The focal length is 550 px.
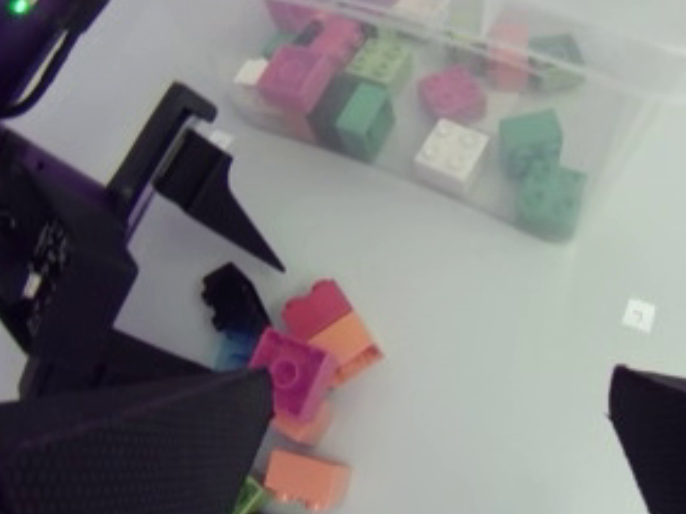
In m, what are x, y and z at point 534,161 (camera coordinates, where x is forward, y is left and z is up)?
(0.218, -0.079, 0.040)

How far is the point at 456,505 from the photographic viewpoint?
242 millimetres

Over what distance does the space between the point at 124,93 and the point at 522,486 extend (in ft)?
1.291

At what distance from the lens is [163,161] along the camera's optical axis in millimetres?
226

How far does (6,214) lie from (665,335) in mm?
303

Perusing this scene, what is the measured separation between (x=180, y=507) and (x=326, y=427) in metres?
0.200

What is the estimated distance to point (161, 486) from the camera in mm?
68

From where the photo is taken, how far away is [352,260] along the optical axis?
0.305 metres

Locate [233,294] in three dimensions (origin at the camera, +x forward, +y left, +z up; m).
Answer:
(0.277, 0.056, -0.019)

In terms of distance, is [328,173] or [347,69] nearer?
[347,69]

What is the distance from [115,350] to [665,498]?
9.08 inches

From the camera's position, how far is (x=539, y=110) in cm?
18.3

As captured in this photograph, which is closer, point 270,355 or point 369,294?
point 270,355

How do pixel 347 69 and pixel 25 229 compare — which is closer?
pixel 25 229

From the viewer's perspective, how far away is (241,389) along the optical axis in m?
0.090

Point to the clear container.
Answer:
[629,61]

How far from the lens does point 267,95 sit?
305 mm

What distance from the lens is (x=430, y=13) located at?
5.80 inches
